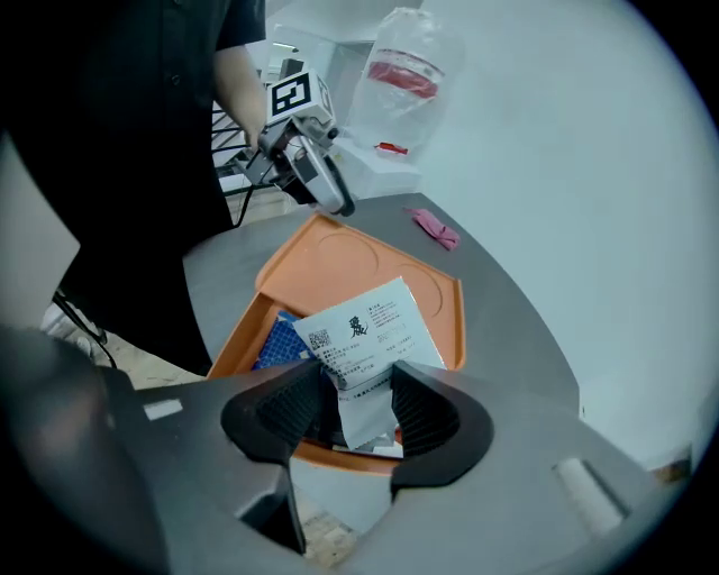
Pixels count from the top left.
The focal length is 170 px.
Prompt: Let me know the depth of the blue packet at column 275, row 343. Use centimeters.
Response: 17.1 cm or so.

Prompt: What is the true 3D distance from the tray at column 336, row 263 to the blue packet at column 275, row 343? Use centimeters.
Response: Around 11.4 cm.

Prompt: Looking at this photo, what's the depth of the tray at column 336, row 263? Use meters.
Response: 0.197 m from the camera.

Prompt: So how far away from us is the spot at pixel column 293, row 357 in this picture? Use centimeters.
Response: Maybe 17.2 cm.

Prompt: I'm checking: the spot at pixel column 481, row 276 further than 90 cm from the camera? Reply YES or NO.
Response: NO

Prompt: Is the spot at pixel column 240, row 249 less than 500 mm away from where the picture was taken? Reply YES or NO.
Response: YES

